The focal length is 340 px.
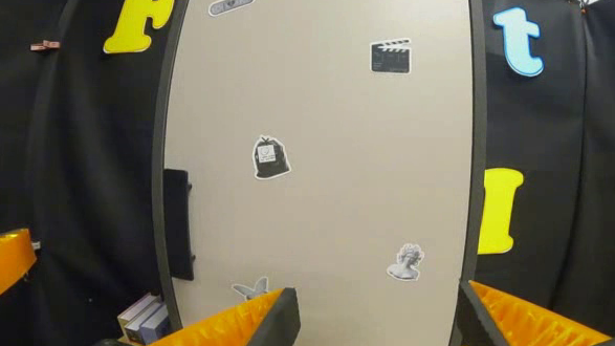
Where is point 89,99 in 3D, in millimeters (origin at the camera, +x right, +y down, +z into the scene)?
(-661, -217, 832)

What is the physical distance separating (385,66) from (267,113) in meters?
0.15

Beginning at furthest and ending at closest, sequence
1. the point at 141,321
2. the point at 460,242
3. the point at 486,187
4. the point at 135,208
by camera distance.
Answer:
the point at 135,208
the point at 486,187
the point at 141,321
the point at 460,242

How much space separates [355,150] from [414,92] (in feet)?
0.33

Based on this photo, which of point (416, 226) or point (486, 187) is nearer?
point (416, 226)

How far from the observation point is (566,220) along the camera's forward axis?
26.98 inches

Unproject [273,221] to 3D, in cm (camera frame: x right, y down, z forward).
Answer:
(-3.9, 6.3, 38.0)

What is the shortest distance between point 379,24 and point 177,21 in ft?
0.85

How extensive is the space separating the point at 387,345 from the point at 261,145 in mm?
325

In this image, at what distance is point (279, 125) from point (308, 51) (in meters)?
0.10

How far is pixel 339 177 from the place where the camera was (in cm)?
36.9

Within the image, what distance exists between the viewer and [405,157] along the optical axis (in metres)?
0.36

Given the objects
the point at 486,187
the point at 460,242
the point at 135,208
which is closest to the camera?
the point at 460,242

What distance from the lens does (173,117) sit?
1.254 ft

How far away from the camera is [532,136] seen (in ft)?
2.25

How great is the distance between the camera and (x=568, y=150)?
0.68 metres

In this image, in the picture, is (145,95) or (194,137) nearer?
(194,137)

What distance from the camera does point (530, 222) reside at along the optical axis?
69.5cm

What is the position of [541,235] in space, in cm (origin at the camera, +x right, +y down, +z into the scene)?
(57.5, 19.9, 69.4)

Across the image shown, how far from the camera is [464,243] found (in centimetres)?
36.0

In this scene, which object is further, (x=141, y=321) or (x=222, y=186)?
(x=141, y=321)

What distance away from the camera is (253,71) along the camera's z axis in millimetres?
373

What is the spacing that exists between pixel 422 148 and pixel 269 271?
0.24 m
